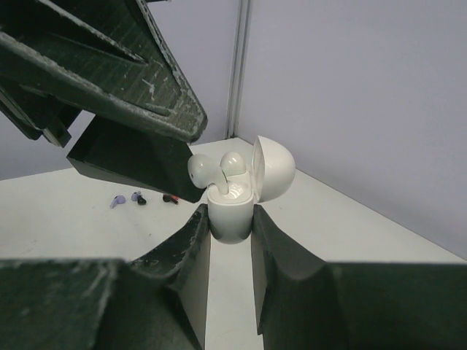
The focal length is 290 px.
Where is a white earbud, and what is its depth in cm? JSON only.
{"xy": [206, 173], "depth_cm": 12.4}
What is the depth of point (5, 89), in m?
0.111
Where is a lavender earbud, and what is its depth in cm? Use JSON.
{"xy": [119, 200], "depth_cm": 52.3}
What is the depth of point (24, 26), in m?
0.098
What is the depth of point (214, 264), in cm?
41.9
